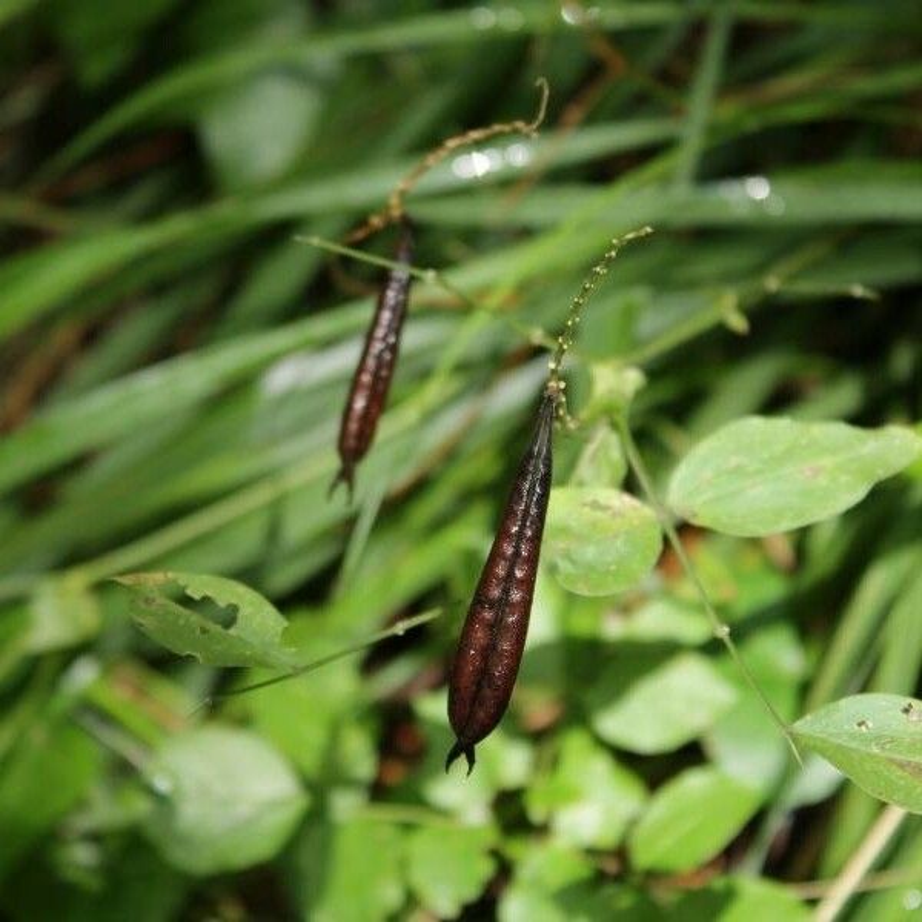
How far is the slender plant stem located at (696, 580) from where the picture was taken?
Approximately 24.4 centimeters
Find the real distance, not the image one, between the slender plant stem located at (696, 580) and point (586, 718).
Approximately 6.8 centimeters
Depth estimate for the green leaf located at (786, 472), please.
Approximately 24.8 centimeters
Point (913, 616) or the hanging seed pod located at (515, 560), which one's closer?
The hanging seed pod located at (515, 560)
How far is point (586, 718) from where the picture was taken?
Approximately 30.6 centimeters
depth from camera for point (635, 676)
Approximately 30.0 centimeters
